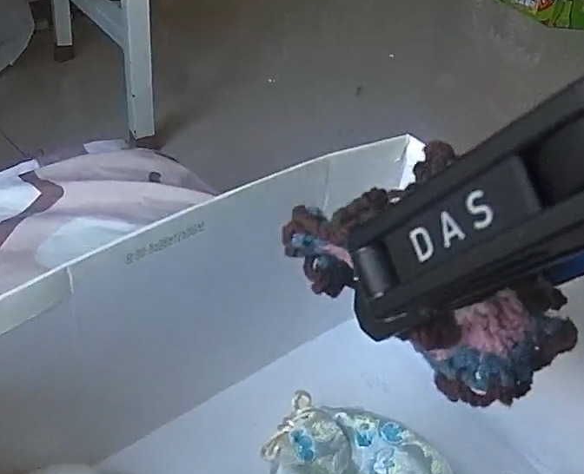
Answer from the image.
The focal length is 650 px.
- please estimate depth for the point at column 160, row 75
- 98.2cm
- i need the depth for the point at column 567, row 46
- 139.0cm
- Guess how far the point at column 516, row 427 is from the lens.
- 30.6cm
